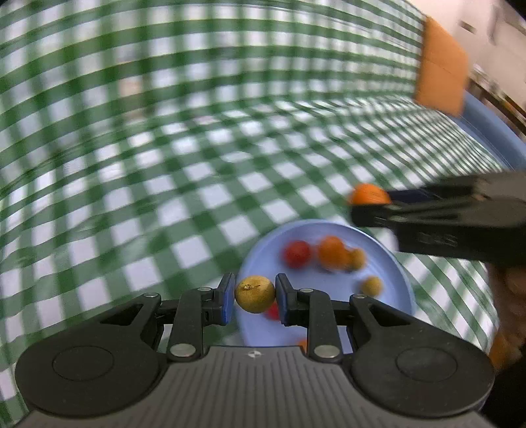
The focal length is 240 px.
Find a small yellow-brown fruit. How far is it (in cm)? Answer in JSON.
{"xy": [254, 294], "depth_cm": 13.4}
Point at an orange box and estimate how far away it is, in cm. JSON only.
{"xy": [440, 68], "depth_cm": 68.0}
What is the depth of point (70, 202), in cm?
27.2
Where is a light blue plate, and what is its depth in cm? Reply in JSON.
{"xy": [391, 273], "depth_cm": 26.3}
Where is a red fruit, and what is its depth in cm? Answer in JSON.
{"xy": [296, 254], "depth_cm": 25.8}
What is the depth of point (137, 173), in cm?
32.1
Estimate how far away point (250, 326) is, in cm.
20.9
